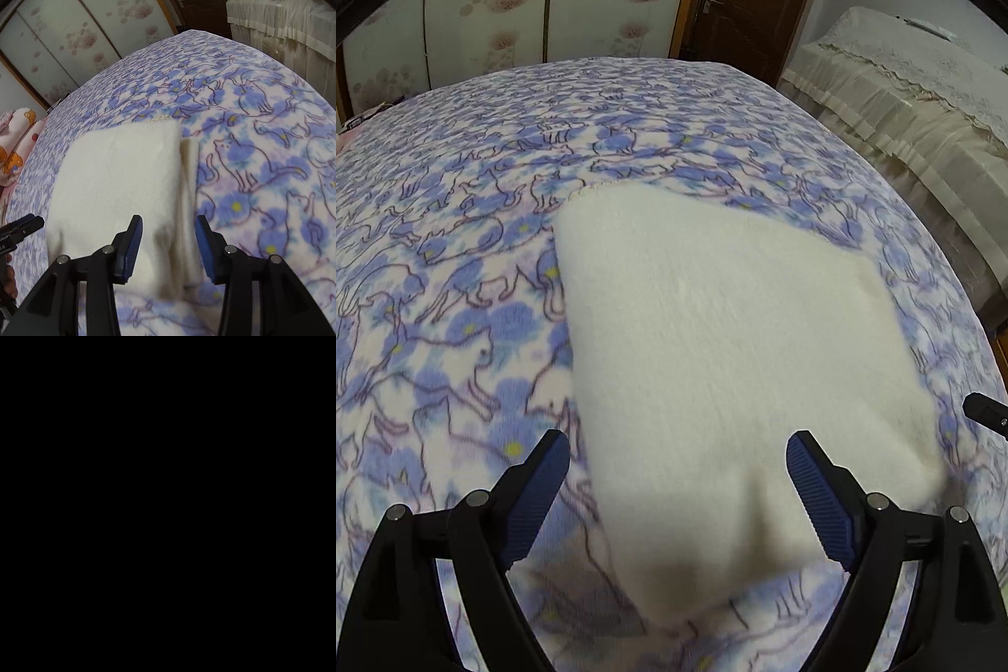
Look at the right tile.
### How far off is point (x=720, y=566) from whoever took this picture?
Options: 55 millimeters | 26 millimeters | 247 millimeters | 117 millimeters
117 millimeters

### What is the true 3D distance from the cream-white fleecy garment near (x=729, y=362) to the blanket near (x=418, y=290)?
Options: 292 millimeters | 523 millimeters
292 millimeters

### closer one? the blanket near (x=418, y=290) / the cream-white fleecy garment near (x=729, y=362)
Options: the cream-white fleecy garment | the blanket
the cream-white fleecy garment

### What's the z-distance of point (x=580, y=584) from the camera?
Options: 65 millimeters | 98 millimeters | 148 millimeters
148 millimeters

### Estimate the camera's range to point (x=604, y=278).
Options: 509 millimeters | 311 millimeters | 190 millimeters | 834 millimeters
190 millimeters

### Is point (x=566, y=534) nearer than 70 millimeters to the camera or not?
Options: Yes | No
No

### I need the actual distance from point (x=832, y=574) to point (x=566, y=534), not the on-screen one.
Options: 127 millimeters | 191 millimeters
191 millimeters

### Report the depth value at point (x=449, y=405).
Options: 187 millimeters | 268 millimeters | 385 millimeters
187 millimeters

